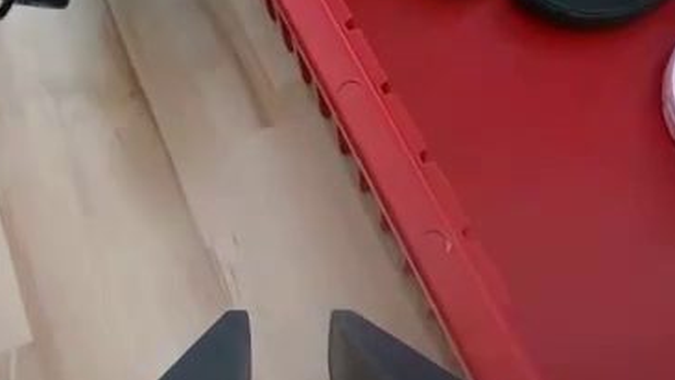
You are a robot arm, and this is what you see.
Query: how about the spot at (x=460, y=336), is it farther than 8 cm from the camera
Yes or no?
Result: yes
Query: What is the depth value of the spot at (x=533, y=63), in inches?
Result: 18 in
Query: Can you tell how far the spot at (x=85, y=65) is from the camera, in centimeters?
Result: 47 cm
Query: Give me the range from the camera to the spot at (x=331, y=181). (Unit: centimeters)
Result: 43 cm
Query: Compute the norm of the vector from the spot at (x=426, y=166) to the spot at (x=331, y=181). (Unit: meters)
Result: 0.21 m
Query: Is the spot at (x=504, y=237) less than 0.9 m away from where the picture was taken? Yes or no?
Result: yes
